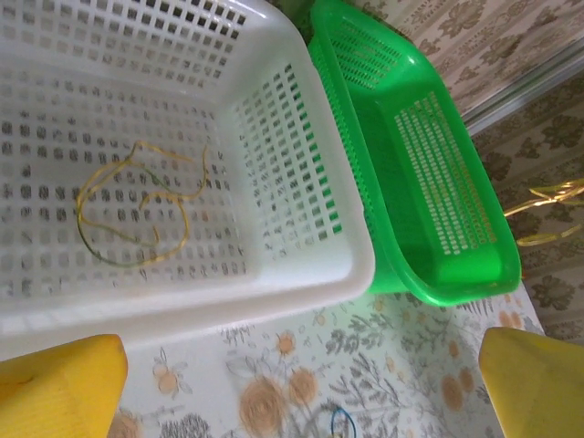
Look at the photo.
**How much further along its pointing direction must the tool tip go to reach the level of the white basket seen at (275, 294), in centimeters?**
The white basket seen at (275, 294) is 8.9 cm ahead.

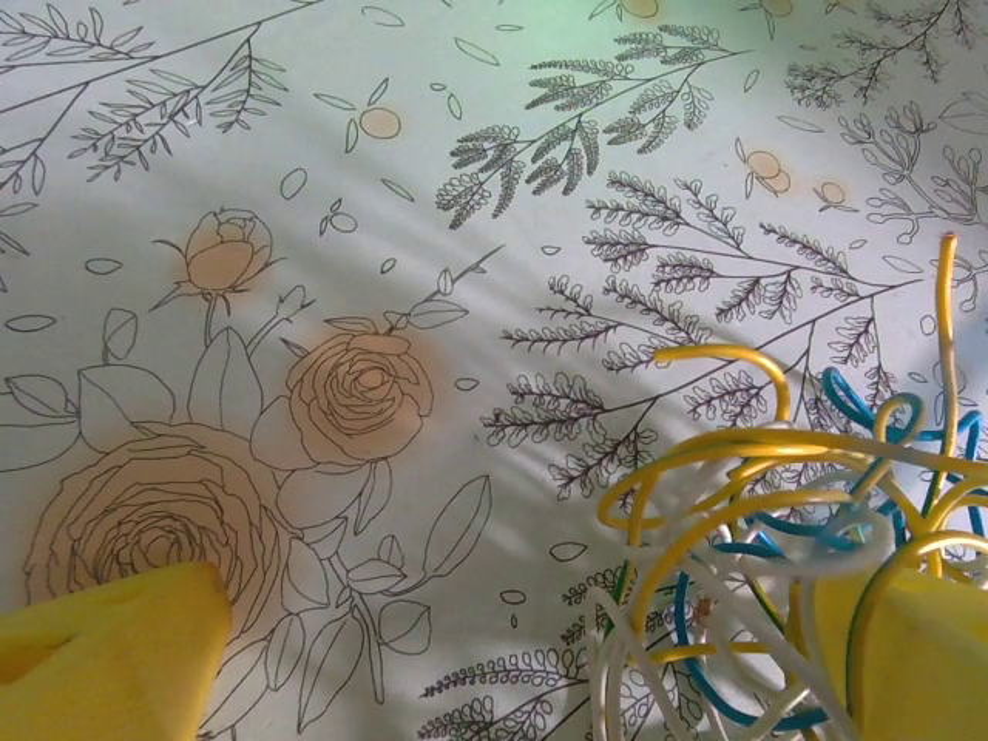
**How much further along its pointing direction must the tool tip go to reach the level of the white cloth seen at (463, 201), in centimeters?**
The white cloth seen at (463, 201) is 6.7 cm ahead.

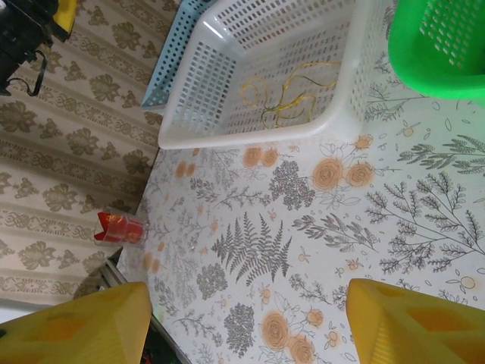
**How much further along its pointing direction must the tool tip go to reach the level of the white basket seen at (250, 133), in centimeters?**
The white basket seen at (250, 133) is 23.7 cm ahead.

